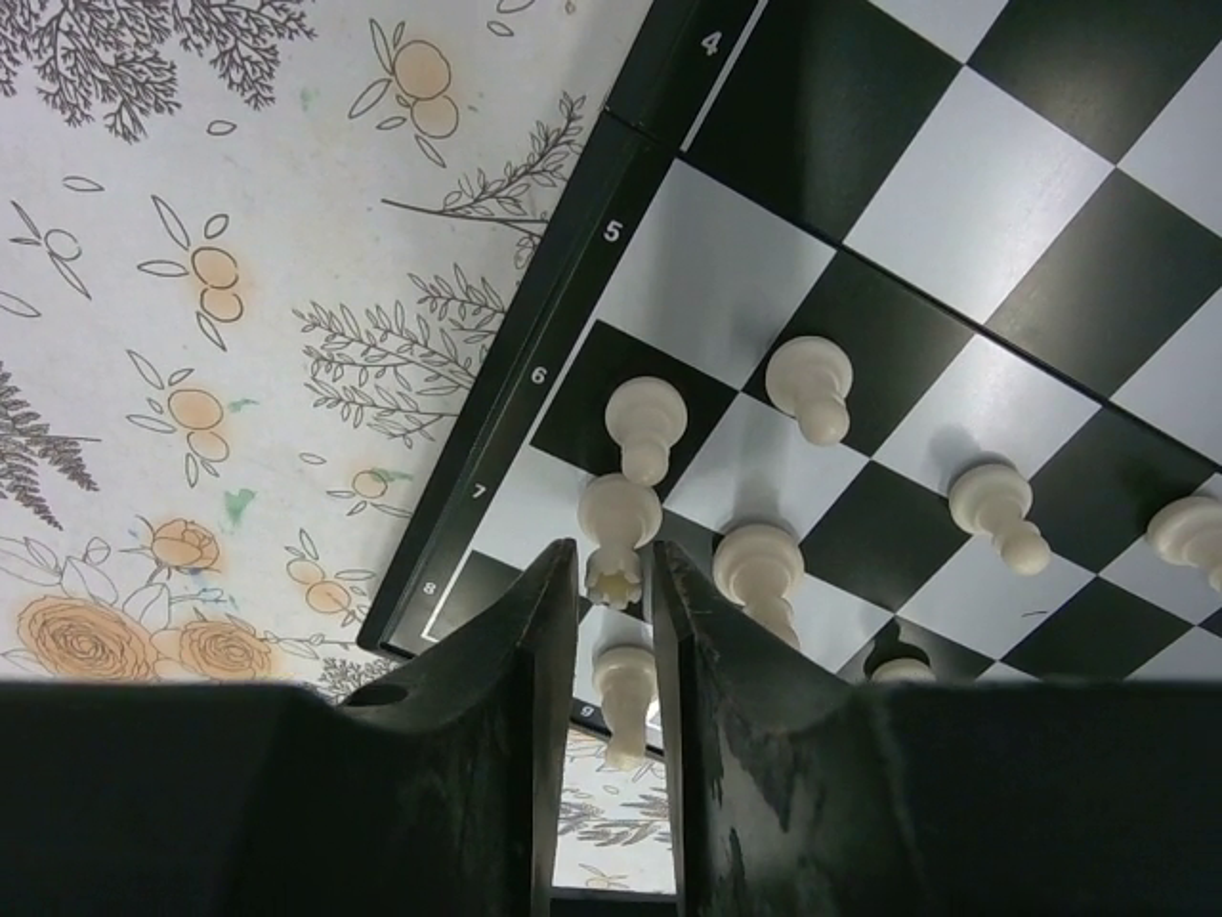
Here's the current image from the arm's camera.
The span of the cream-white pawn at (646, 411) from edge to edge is 0.6in.
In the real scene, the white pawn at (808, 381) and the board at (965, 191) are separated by 1.6in, point to point.
